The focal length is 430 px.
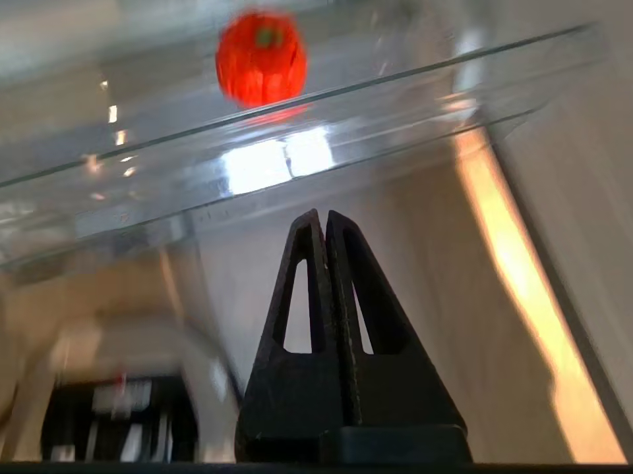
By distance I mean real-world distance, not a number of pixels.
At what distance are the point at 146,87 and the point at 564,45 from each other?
0.381m

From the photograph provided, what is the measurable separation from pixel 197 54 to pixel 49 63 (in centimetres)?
15.1

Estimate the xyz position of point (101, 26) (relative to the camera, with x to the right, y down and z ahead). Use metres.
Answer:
(-0.216, -0.212, 0.411)

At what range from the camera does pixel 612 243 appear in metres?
0.322

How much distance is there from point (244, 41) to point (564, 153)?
0.264 m

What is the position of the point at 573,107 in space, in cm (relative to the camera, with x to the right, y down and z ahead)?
(18.2, -9.2, 31.4)

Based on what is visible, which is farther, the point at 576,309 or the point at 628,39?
the point at 576,309

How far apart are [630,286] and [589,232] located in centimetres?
4.7

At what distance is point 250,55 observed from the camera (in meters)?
0.337

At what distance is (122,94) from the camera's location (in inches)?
17.36

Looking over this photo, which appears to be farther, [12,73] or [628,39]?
[12,73]

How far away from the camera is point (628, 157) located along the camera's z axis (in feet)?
0.934

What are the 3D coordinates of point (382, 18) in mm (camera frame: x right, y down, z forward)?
(74, -248, 488)

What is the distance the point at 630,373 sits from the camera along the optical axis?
350 millimetres

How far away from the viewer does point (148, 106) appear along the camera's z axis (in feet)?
1.449

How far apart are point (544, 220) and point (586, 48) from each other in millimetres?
151

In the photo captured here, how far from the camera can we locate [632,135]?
27.7 centimetres

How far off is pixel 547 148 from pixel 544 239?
8.6 cm

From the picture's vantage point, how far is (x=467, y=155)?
0.442 meters

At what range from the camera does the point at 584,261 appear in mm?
357
